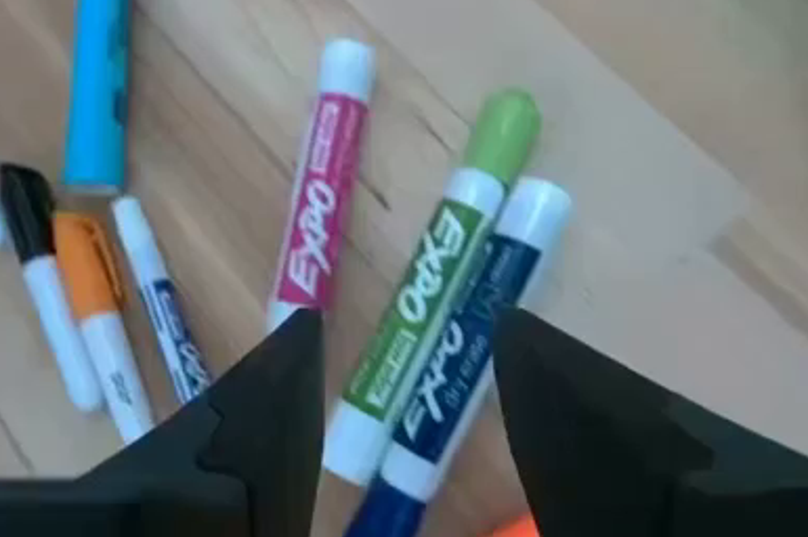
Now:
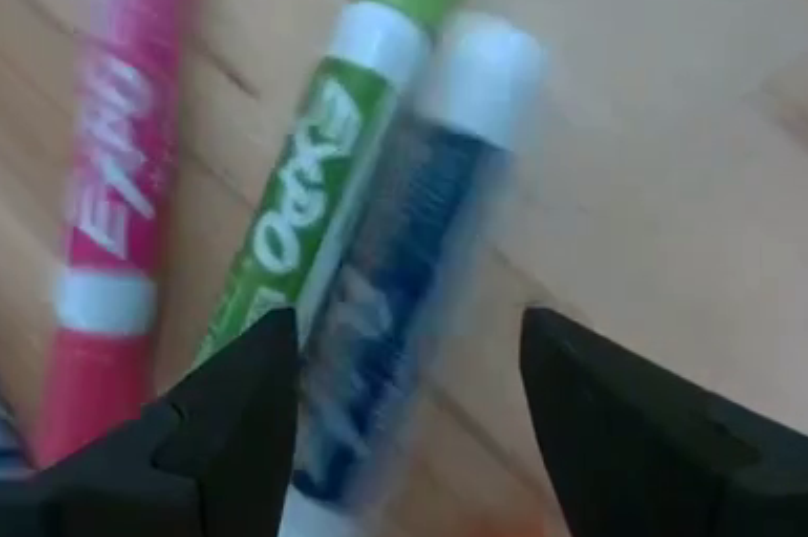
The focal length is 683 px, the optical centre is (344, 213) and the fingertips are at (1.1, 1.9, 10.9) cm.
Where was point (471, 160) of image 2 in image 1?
[523, 259]
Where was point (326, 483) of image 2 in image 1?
[416, 440]
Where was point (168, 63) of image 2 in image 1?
[345, 185]
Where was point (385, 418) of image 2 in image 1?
[455, 400]
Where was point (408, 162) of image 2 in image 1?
[487, 259]
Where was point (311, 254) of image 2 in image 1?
[432, 312]
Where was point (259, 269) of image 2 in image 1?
[401, 319]
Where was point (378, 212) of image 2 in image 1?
[469, 287]
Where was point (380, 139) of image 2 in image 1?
[475, 247]
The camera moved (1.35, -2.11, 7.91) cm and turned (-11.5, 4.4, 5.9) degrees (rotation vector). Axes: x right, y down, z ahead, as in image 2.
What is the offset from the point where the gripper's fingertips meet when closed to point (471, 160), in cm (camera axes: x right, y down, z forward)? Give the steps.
Same point in image 1: (523, 259)
Lens distortion: small
Corrected for the turn = (523, 259) rotated by (11.5, -4.4, -5.9) degrees = (466, 106)
Disparity in y = 106 − 160 = -54 px
Pixels from centre = 106 − 213 = -107 px
Depth = (focal length × move down − pixels from centre × move ahead) / disparity = (683 × (-2.11) − (-107) × 7.91) / (-54) = (-1441.13 − (-846.37)) / (-54) = -594.76 / (-54) = 11.0 cm
Right of the camera = (x − centre x) × depth / focal length = (471 − 344) × 11.0 / 683 = 2.0 cm
Down from the camera = (y − centre y) × depth / focal length = (160 − 213) × 11.0 / 683 = -0.9 cm
Offset = (right, down, depth) − fingertips = (2.0, -0.9, 11.0) − (1.1, 1.9, 10.9) = (0.9, -2.8, 0.1) cm
Between the fingers? no
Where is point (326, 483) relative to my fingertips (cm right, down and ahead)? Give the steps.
Same point in image 1: (416, 440)
Lens distortion: small
Corrected for the turn = (416, 440) rotated by (11.5, -4.4, -5.9) degrees = (376, 289)
Disparity in y = 289 − 483 = -194 px
Pixels from centre = 289 − 213 = 76 px
Depth = (focal length × move down − pixels from centre × move ahead) / disparity = (683 × (-2.11) − 76 × 7.91) / (-194) = (-1441.13 − 601.16) / (-194) = -2042.29 / (-194) = 10.5 cm
Right of the camera = (x − centre x) × depth / focal length = (326 − 344) × 10.5 / 683 = -0.3 cm
Down from the camera = (y − centre y) × depth / focal length = (483 − 213) × 10.5 / 683 = 4.2 cm
Offset = (right, down, depth) − fingertips = (-0.3, 4.2, 10.5) − (1.1, 1.9, 10.9) = (-1.4, 2.3, -0.4) cm
Between the fingers? no
